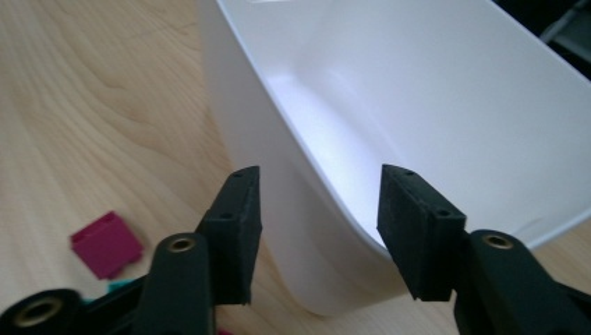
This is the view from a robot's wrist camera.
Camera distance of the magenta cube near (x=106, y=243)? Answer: 7.5 inches
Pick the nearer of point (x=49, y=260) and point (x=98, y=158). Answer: point (x=49, y=260)
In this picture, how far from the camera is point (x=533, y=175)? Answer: 8.5 inches
